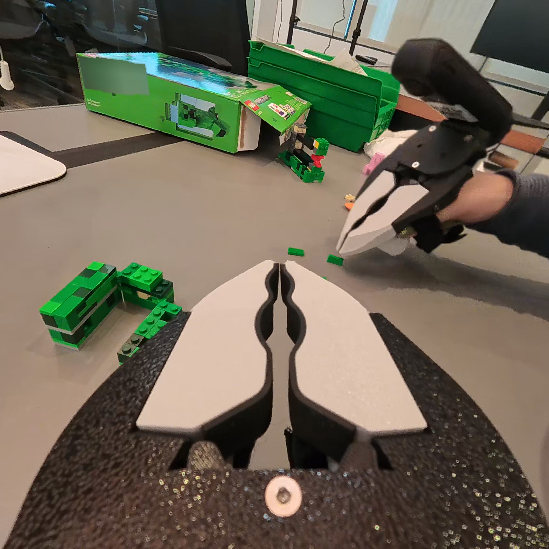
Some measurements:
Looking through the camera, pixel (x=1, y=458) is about 0.143 m away.
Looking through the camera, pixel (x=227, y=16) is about 1.308 m away.
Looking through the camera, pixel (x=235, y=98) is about 0.447 m away.
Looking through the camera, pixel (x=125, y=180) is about 0.367 m away.
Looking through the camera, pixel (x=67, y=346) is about 0.190 m away.
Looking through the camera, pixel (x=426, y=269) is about 0.342 m away.
